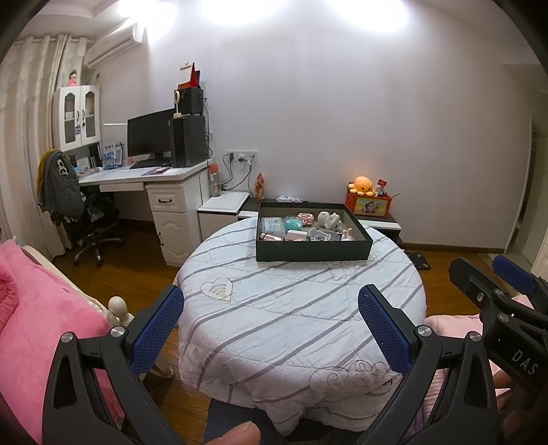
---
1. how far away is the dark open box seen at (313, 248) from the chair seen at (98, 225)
187.9 cm
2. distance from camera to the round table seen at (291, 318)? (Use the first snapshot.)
33.1 cm
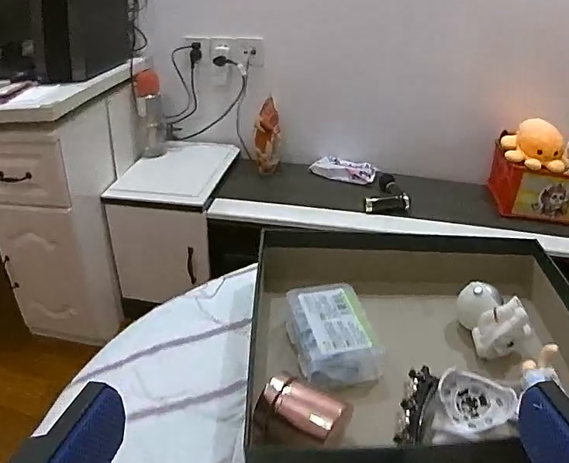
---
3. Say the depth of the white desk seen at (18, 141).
99.6 cm
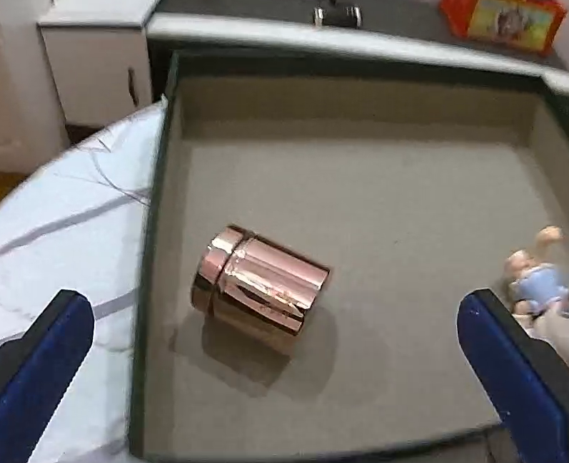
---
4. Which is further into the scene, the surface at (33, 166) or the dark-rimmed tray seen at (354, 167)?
The surface at (33, 166)
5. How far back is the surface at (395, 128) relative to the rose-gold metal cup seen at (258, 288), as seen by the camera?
13.1 cm
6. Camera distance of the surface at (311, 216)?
26.1 cm
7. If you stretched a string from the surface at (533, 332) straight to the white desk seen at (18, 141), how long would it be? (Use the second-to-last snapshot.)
109.7 cm
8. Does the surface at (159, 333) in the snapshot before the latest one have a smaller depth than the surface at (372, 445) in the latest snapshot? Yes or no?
No
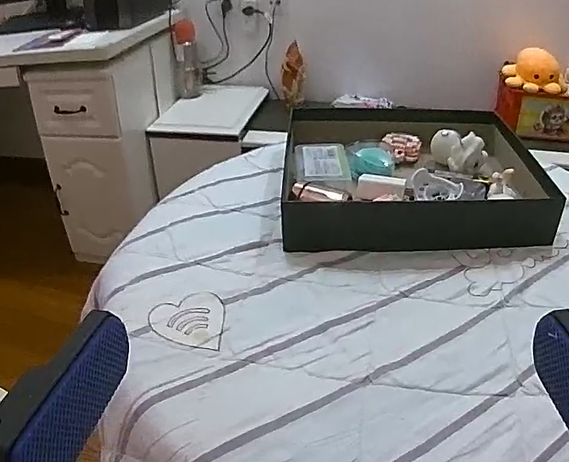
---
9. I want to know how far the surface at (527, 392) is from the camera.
30.8 cm
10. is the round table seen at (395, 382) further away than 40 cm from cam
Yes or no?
No
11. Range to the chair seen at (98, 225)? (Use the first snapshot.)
142.5 cm
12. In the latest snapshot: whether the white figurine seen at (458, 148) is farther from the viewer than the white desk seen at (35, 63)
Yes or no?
No
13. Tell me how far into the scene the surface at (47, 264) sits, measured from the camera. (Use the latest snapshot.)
157.6 cm
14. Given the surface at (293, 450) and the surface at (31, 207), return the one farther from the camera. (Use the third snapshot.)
The surface at (31, 207)
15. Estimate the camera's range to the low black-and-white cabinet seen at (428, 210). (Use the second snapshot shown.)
126.2 cm
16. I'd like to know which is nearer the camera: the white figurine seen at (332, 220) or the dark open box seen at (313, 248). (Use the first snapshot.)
The dark open box
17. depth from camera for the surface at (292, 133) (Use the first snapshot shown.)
150.2 cm
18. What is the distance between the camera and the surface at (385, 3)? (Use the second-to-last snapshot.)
111.8 cm
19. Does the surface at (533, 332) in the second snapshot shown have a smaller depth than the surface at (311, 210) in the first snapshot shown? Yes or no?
Yes
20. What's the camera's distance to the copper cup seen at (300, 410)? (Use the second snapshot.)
28.3 cm
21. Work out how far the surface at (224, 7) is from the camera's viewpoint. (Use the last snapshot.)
154.1 cm
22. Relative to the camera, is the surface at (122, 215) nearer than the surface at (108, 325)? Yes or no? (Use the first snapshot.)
No
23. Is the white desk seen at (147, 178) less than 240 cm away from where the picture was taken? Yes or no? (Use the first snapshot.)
Yes
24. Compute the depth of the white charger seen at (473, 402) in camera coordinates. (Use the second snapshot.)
29.2 cm
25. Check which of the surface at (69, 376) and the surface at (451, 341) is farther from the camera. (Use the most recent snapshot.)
The surface at (451, 341)
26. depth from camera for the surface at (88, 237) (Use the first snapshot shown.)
142.0 cm
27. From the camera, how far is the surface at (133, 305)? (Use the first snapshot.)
112.6 cm
